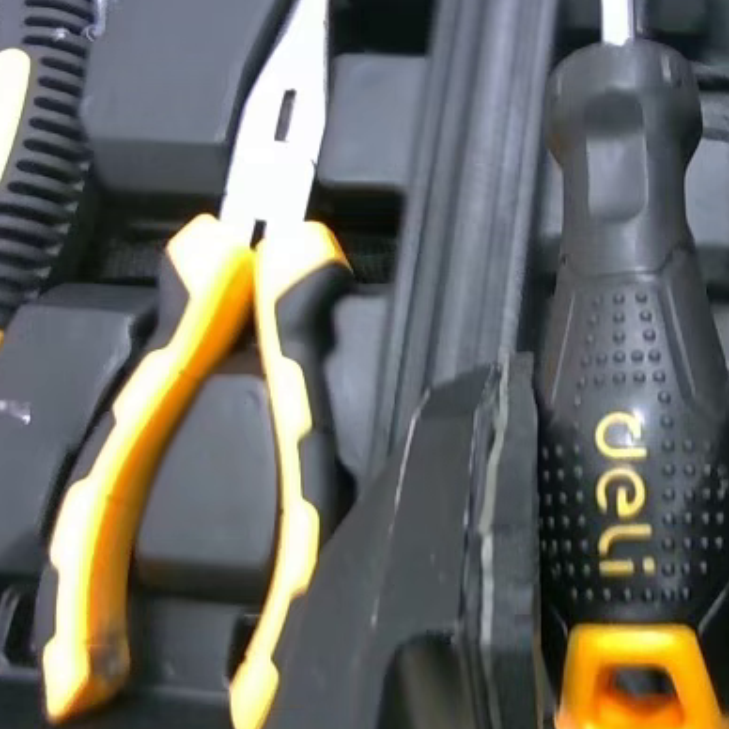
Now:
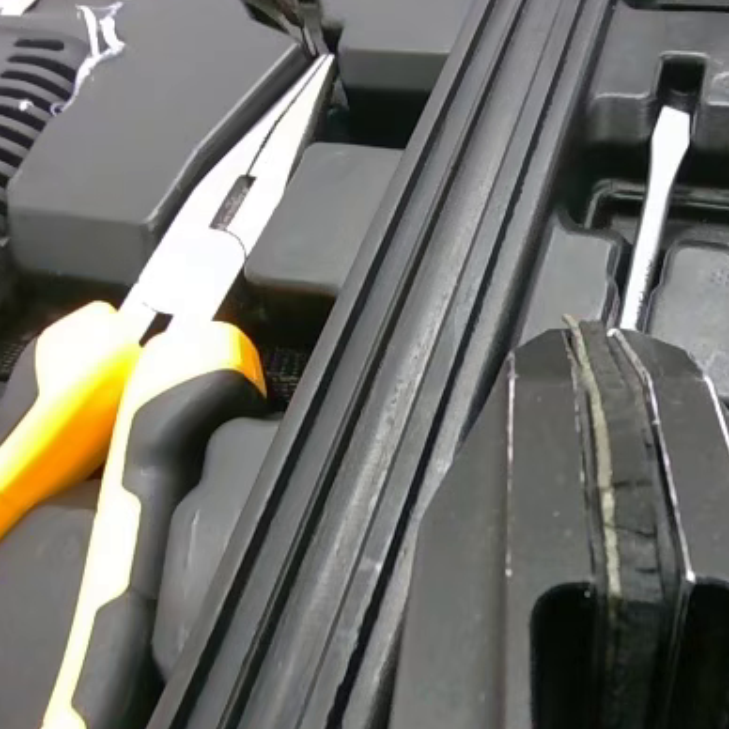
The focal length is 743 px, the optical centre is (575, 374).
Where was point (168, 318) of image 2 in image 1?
[263, 223]
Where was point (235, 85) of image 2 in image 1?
[255, 0]
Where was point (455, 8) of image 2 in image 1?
out of view
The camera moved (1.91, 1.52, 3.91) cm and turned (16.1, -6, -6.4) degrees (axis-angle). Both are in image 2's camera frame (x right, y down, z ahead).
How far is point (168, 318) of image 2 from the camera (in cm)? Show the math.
Same point in image 1: (263, 223)
Lens distortion: small
Without the rotation = (263, 223) rotated by (-16.1, 6, 6.4) degrees = (363, 408)
Shift in x = 363 - 168 = 195 px
Pixels from centre = 363 - 575 = -212 px
Depth = (focal length * move right - pixels from centre * move ahead) / shift = (743 * 1.91 - (-212) * 3.91) / 195 = (1419.13 - (-828.92)) / 195 = 2248.05 / 195 = 11.5 cm
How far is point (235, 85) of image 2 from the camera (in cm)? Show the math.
Same point in image 1: (255, 0)
Lens distortion: small
Without the rotation = (255, 0) rotated by (-16.1, 6, 6.4) degrees = (396, 218)
Shift in x = 396 - 235 = 161 px
Pixels from centre = 396 - 575 = -179 px
Depth = (focal length * move right - pixels from centre * move ahead) / shift = (743 * 1.91 - (-179) * 3.91) / 161 = (1419.13 - (-699.89)) / 161 = 2119.02 / 161 = 13.2 cm
